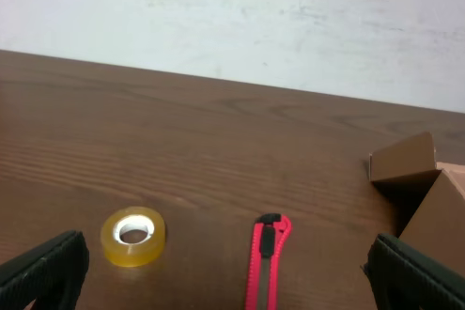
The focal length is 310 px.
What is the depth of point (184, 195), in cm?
34.2
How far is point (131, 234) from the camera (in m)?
0.288
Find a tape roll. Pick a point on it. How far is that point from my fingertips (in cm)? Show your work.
Where the fingertips would meet: pixel (223, 249), depth ≈ 9.5 cm
Tape roll: pixel (136, 217), depth ≈ 28.9 cm
Ahead = object depth - fingertip depth = 28.9 - 9.5 = 19.4 cm
Right of the fingertips ≈ -8.4 cm
Down from the fingertips ≈ 3.8 cm
Straight-line distance = √(ahead² + right² + down²) = √(19.4² + (-8.4)² + 3.8²) = 21.5 cm
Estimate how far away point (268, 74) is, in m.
0.595
